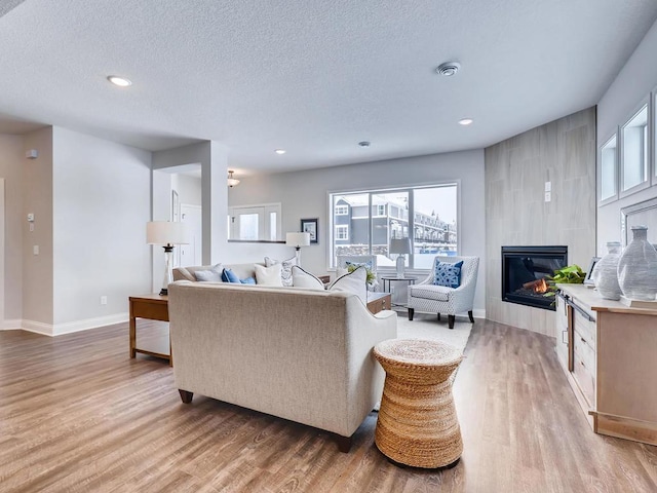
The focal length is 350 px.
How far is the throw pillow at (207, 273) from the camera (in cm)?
310.2
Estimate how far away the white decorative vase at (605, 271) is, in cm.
216.4
